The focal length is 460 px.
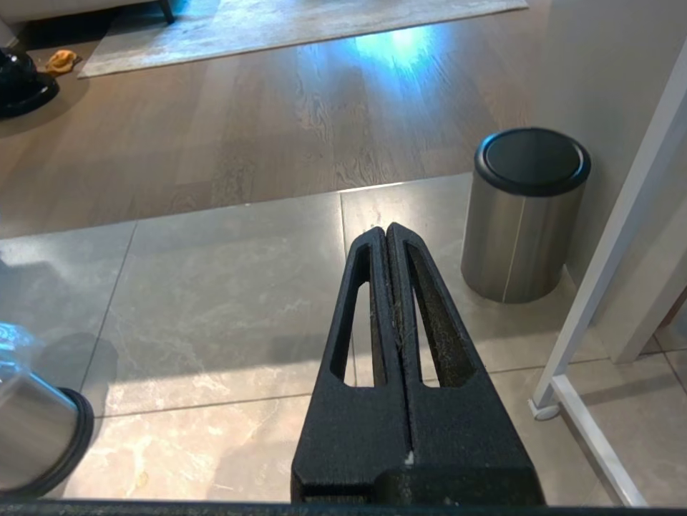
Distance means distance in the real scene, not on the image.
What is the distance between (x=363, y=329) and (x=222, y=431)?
1.132ft

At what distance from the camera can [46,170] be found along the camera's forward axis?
154.1 centimetres

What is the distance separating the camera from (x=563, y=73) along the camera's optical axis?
35.31 inches

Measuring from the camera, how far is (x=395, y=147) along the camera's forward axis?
4.559ft

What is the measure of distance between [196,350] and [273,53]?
1387 mm

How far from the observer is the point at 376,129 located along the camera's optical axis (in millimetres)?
1464

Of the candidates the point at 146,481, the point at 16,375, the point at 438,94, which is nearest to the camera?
the point at 16,375

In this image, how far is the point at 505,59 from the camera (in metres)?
1.66

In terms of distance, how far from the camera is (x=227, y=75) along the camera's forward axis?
1826mm

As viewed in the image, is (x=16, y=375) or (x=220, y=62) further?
(x=220, y=62)

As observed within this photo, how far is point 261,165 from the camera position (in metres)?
1.42

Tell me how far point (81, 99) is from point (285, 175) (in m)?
1.08

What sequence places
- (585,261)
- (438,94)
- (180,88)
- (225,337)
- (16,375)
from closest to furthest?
(16,375), (585,261), (225,337), (438,94), (180,88)

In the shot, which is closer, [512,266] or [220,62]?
[512,266]

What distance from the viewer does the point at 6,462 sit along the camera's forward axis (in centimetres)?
77.3

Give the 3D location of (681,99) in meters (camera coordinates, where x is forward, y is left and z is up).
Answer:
(0.353, -0.266, 0.124)

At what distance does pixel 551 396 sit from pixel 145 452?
75.1cm

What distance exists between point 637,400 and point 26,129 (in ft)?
6.97

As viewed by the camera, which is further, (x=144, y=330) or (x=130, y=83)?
(x=130, y=83)

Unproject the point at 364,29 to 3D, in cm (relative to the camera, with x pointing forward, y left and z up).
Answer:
(194.4, -8.7, 97.2)

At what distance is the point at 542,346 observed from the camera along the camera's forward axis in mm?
906

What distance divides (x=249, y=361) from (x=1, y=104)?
5.380 feet

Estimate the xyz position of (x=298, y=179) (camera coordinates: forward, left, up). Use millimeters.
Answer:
(1350, 136, 228)
